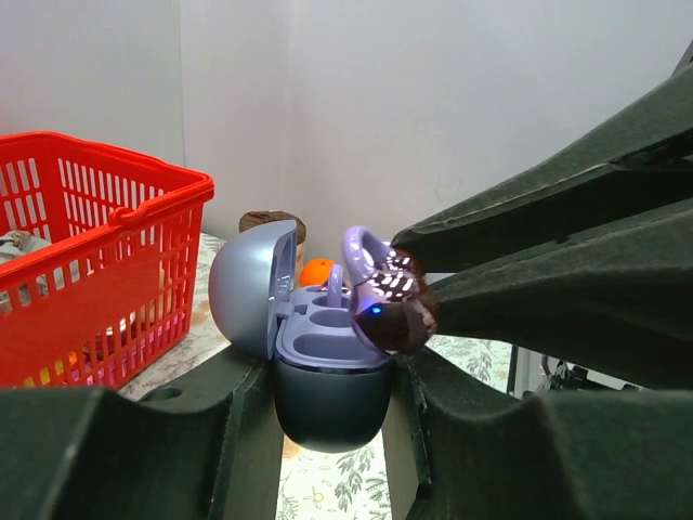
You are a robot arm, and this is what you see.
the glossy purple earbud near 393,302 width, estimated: 1.6 cm.
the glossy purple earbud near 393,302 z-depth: 8.3 cm.
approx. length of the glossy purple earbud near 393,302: 2.5 cm.
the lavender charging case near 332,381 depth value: 8.6 cm.
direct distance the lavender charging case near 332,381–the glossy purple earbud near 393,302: 2.0 cm.
